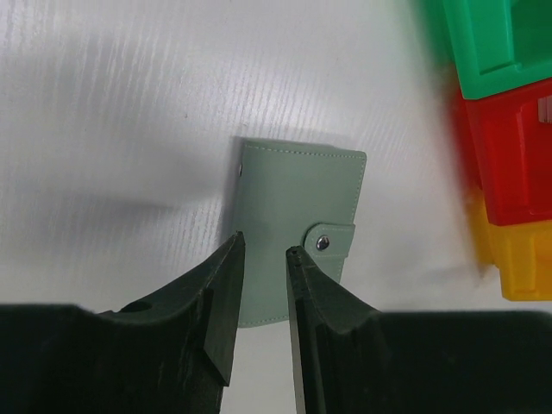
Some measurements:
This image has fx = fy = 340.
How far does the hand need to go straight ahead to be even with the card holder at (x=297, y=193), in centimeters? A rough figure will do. 4 centimeters
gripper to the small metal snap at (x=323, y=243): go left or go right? Right
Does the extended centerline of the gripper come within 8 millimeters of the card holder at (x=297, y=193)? No
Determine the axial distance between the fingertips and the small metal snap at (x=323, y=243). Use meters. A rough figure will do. 0.03 meters
